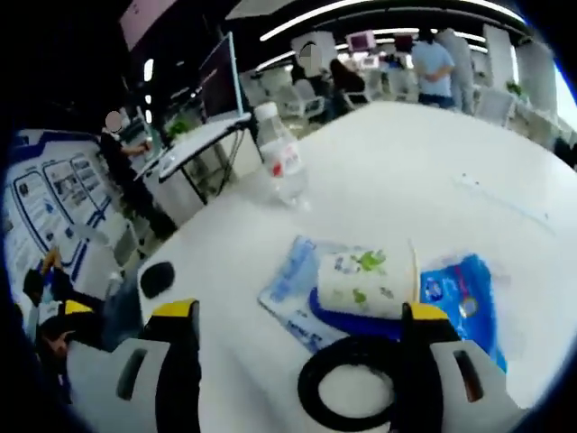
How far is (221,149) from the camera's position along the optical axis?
1.650m

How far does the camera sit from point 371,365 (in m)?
0.126

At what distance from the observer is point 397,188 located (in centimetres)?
29.7

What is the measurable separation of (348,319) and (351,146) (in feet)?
1.375

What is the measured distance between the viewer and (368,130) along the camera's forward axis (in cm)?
51.3

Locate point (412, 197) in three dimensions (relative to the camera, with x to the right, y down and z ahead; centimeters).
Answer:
(18.8, -3.8, 27.2)

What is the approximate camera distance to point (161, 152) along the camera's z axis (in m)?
1.040

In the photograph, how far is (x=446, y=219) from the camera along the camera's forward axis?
0.717 feet

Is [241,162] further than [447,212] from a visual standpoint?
Yes

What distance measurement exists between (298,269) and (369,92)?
2.634 metres

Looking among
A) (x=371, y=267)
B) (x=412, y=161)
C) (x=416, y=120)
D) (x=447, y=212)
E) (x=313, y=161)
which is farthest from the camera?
(x=416, y=120)

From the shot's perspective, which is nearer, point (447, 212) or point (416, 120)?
point (447, 212)

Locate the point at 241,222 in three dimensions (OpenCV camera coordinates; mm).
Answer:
(-108, 4, 353)

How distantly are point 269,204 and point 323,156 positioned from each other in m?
0.193

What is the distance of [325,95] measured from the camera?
2.412 metres

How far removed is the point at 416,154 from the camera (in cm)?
35.5

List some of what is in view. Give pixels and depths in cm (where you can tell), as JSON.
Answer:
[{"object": "red label", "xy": [279, 159], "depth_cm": 27.3}, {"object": "black tape ring", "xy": [352, 387]}]

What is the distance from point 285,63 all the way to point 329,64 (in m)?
2.609
